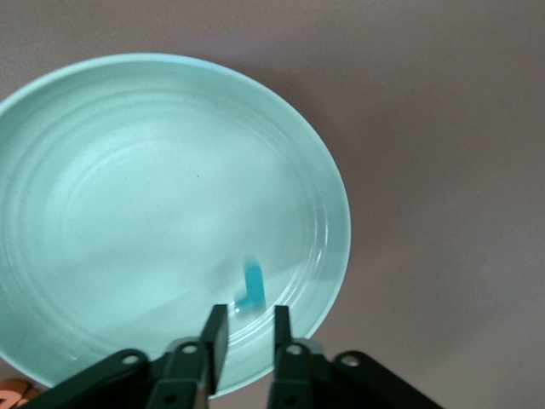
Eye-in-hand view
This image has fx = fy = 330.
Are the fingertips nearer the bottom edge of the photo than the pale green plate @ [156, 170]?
Yes.
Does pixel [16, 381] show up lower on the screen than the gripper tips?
Yes.
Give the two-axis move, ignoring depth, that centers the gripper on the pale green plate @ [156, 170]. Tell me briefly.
The move is 5.2 cm left and 7.7 cm up.
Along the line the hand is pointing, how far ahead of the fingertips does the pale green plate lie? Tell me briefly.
2.1 cm ahead.
